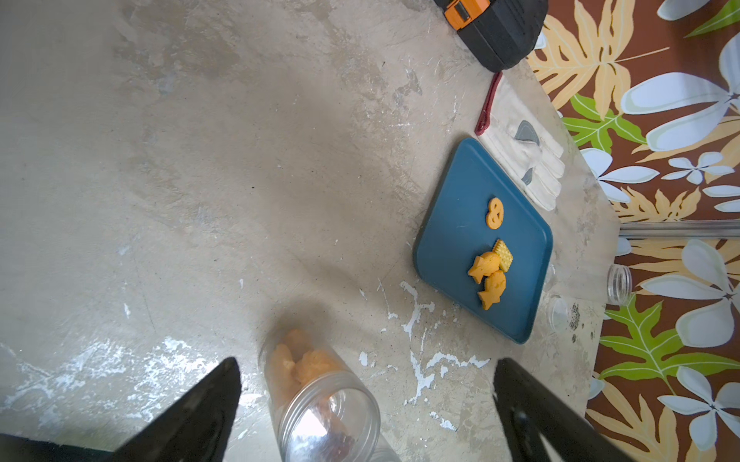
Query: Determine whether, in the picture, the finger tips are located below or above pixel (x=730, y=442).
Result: Above.
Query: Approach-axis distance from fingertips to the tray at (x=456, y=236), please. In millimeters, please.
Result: 278 millimeters.
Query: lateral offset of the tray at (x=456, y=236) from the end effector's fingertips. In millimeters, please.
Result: Right by 132 millimeters.
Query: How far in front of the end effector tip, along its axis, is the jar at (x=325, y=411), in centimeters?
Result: 3.0 centimeters.
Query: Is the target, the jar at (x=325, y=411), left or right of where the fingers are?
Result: Left.
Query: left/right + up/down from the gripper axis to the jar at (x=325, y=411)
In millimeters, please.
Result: Left by 26 millimeters; down by 74 millimeters.
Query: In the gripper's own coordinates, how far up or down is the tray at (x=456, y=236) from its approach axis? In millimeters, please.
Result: Down by 97 millimeters.
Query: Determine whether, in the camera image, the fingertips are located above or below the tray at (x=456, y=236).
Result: Below.
